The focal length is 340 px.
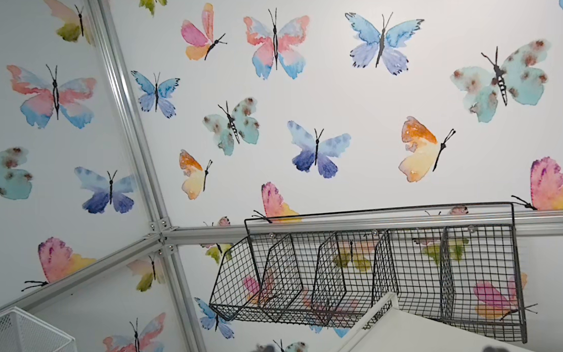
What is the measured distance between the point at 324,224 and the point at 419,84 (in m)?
0.321

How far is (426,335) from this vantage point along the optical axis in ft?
1.331

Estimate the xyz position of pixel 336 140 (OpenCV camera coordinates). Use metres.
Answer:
(0.113, -0.065, 0.676)

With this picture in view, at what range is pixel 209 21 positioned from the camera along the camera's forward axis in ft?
2.500

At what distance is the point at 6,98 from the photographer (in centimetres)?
78.9

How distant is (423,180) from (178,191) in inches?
23.91

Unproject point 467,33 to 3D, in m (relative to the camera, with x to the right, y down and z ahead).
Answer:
(0.300, -0.218, 0.502)

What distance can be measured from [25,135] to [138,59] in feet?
0.832

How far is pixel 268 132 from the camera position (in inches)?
29.76

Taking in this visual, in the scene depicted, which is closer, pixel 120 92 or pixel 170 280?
pixel 120 92

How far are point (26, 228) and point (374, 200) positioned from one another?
0.665 m

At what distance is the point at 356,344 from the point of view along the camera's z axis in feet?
1.411

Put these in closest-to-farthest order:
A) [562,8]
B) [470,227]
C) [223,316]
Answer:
[562,8], [470,227], [223,316]

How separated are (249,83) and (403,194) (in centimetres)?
38.2

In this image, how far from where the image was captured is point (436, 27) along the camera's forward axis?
527mm

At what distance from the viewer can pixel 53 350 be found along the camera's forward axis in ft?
2.169

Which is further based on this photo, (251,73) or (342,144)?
(251,73)

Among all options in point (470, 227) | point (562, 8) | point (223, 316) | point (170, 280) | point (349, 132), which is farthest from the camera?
point (170, 280)

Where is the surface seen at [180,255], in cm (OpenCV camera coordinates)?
(-24.4, 19.3, 98.3)

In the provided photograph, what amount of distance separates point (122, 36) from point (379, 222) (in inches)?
27.76

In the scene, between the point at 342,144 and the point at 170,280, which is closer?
the point at 342,144

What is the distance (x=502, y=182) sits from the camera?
52.1 centimetres

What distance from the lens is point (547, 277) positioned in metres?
0.512
